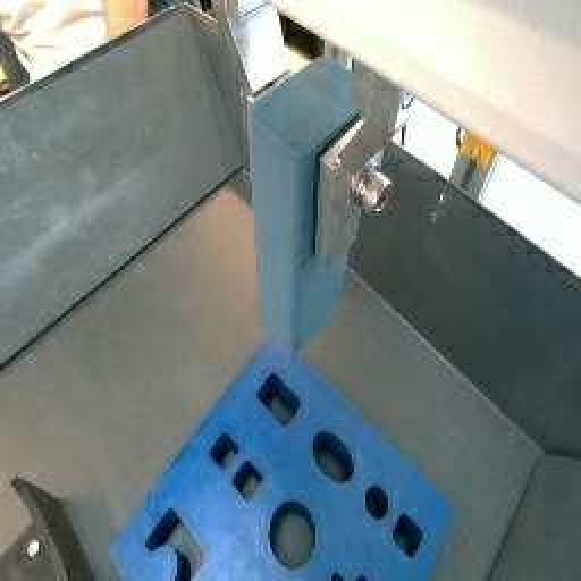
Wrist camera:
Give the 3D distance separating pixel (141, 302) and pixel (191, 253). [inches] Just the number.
3.5
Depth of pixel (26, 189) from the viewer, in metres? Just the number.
0.456
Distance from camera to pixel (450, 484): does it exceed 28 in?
No
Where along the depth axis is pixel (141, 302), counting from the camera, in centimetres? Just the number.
49.1
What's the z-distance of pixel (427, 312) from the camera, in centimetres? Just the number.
44.7
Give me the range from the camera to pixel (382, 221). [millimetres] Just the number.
450
